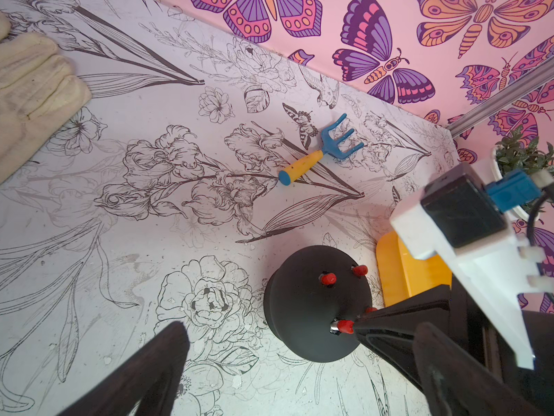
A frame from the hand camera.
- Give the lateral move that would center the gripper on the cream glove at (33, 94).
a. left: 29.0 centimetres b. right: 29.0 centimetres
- a
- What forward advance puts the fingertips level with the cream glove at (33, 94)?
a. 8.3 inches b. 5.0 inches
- a
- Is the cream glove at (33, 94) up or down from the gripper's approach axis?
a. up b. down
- a
